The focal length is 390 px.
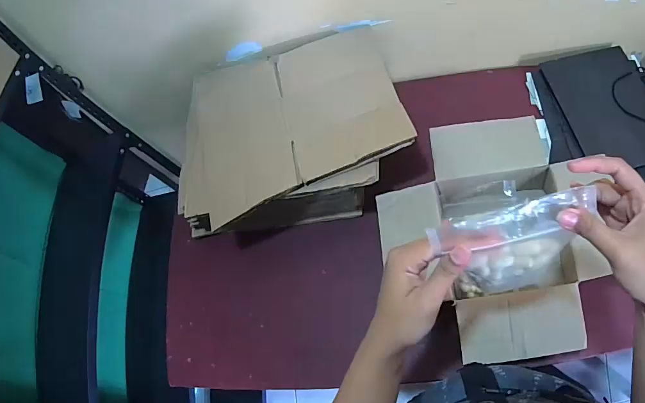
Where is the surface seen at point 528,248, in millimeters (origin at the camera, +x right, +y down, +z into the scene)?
(188, 43, 323)

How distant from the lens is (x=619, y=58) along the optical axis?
642mm

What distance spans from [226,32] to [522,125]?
35.88 inches

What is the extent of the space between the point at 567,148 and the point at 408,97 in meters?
0.356

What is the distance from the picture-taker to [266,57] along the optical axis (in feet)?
2.607

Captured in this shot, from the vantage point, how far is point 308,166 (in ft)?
2.194

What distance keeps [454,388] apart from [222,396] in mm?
1246

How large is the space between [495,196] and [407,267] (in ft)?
1.343

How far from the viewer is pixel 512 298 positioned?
0.515 meters

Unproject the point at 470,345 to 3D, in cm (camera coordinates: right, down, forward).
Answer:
(20.9, 21.0, 51.3)

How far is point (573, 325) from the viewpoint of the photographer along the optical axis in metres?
0.455

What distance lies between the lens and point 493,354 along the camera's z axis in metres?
0.496

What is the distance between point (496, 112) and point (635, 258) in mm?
585

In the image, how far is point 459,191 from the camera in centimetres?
65.6

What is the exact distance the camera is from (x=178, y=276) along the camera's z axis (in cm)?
86.8

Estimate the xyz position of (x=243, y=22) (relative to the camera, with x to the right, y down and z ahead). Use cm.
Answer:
(-26.1, -51.5, 106.3)

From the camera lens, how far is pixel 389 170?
80.5cm
